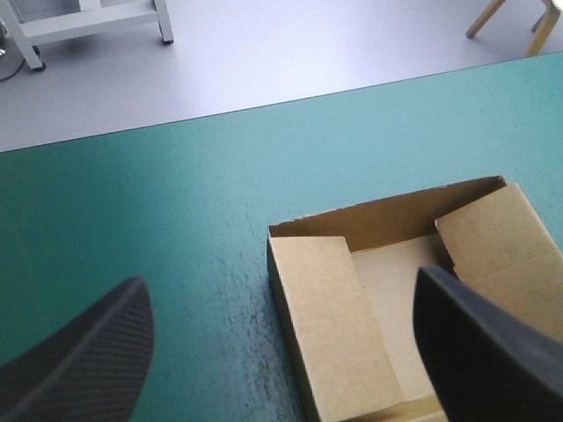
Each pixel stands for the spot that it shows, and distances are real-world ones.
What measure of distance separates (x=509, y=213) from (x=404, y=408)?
0.234 m

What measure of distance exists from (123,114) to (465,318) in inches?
72.41

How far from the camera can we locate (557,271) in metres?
0.431

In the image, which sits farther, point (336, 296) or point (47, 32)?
point (47, 32)

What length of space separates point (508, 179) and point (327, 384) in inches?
16.74

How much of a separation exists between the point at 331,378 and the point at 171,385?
18.9 cm

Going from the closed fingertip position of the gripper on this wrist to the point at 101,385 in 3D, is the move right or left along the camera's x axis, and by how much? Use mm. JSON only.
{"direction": "left", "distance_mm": 37}

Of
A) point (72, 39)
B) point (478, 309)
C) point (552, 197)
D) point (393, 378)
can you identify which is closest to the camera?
point (478, 309)

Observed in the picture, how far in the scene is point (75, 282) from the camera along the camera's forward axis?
53.8 cm

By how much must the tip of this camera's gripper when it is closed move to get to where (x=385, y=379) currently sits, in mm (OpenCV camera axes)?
(100, 149, 296)

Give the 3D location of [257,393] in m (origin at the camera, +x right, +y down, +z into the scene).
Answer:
(-0.022, 0.221, 0.473)

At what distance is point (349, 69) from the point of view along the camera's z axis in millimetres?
1943

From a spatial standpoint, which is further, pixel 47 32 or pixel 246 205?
pixel 47 32

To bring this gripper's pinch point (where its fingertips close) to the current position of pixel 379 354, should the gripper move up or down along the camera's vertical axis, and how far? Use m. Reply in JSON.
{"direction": "down", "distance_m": 0.131}

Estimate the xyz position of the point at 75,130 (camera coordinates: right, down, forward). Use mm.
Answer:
(-796, -231, 1722)

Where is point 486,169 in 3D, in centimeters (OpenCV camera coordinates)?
(30.8, -3.0, 64.6)

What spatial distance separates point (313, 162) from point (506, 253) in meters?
0.283

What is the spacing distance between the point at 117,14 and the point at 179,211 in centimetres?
162.4

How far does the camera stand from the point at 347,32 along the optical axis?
81.96 inches

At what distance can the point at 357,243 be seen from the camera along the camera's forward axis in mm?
549

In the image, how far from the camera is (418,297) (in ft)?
0.382

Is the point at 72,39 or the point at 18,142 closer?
the point at 18,142

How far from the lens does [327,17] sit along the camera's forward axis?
7.035 ft

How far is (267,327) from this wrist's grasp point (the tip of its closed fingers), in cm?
41.4

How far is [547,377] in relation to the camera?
2.64 inches

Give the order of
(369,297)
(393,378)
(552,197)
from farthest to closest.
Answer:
(552,197) > (369,297) > (393,378)

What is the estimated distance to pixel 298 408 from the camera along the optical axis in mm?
466
